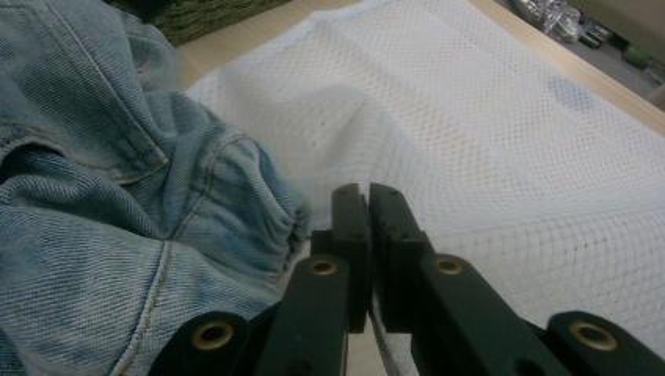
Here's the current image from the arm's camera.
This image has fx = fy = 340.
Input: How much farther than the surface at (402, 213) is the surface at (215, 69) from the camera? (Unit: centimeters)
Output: 16.3 cm.
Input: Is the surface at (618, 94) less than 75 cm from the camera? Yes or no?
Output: Yes.
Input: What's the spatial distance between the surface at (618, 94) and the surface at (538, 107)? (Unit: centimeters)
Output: 12.1 cm.
